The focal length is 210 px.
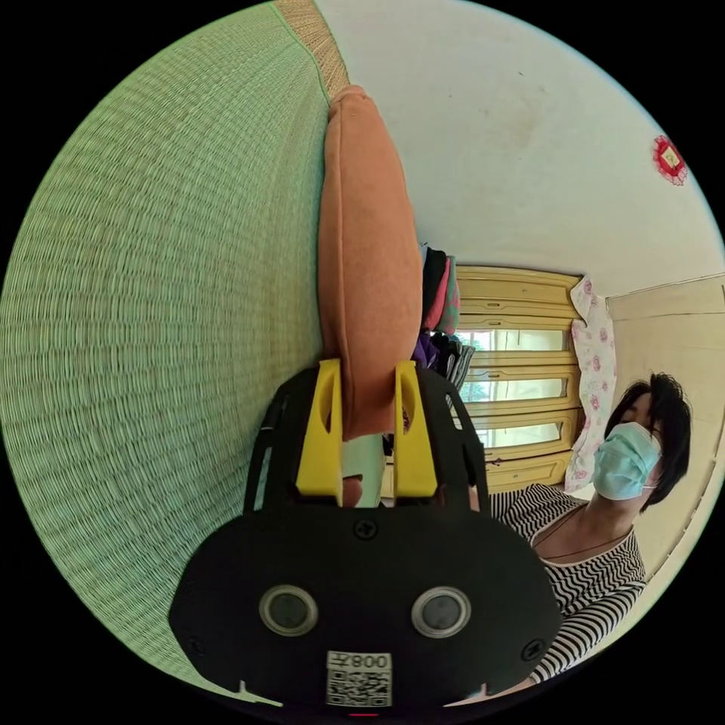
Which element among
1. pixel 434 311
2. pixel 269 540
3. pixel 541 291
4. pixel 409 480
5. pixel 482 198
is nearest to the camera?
pixel 269 540

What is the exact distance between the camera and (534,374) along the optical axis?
1.444 m

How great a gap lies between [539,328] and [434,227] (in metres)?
1.213

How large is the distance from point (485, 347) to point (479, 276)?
21.72 inches

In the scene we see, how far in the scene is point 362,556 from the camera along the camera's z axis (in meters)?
0.041

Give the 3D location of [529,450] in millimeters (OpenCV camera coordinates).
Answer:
(1486, 726, 1492)

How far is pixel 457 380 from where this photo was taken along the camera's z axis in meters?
1.043

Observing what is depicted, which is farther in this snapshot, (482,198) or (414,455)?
(482,198)

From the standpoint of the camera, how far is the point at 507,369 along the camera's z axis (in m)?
1.470

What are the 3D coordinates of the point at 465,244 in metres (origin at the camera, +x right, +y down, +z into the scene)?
(0.631, -0.792, 1.115)

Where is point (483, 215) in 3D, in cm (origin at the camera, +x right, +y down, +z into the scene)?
(59.3, -77.4, 79.8)

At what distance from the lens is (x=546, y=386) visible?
56.81 inches

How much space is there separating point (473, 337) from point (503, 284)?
507 mm

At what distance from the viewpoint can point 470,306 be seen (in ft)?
4.696

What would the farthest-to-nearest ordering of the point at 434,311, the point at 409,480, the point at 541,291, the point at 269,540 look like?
1. the point at 541,291
2. the point at 434,311
3. the point at 409,480
4. the point at 269,540

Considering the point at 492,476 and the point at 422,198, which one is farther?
the point at 492,476

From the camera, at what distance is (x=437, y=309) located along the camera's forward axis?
1.057 m

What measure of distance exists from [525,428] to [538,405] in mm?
232

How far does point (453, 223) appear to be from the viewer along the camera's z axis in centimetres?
89.8

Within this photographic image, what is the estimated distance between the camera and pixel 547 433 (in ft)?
4.840

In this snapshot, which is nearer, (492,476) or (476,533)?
(476,533)

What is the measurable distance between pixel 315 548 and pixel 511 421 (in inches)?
77.94

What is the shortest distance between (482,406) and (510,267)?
116.9cm
